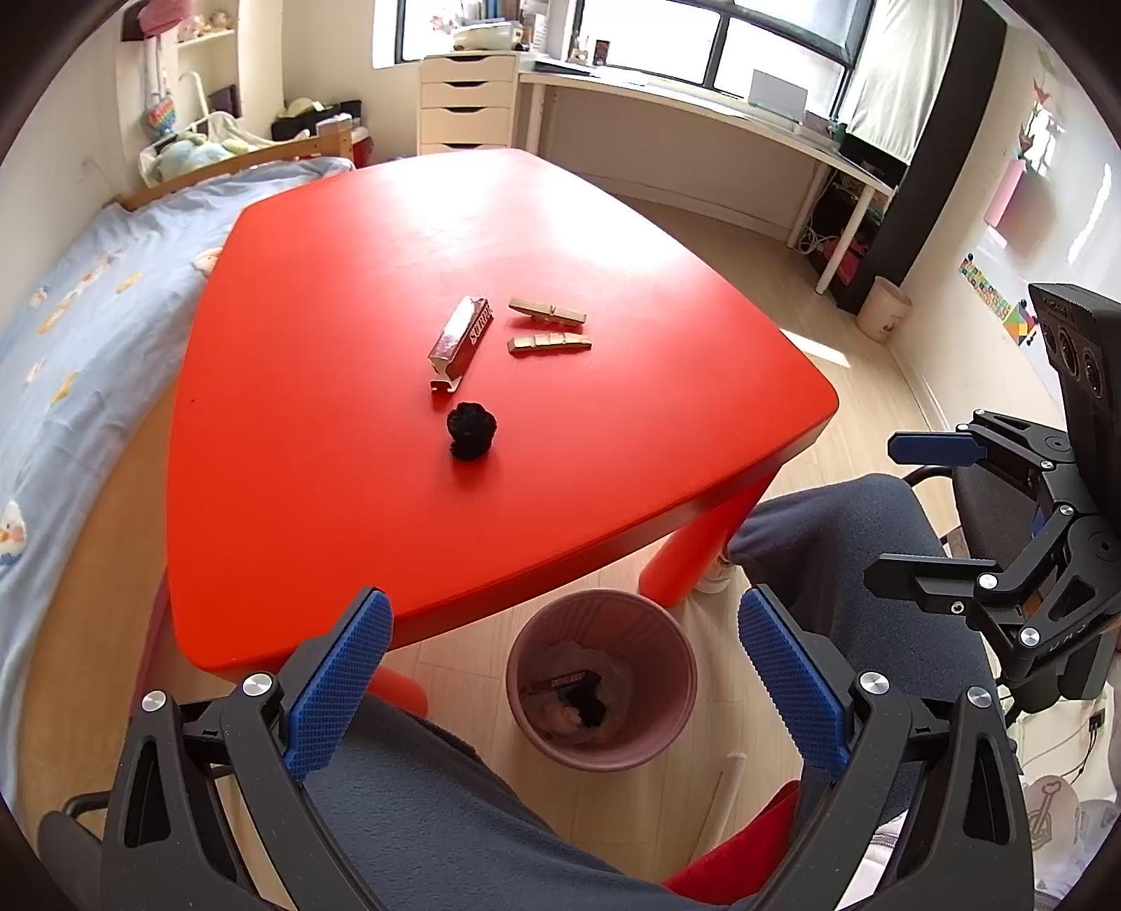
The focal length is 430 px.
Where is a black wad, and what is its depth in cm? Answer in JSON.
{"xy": [471, 429], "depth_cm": 22.6}
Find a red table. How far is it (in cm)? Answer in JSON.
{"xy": [337, 491], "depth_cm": 21.2}
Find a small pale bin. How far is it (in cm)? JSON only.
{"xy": [885, 317], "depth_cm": 125.9}
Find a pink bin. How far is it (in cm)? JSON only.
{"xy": [520, 656], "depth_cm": 43.9}
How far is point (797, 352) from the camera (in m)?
0.347
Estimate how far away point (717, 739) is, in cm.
56.5
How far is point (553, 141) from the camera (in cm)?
153.0
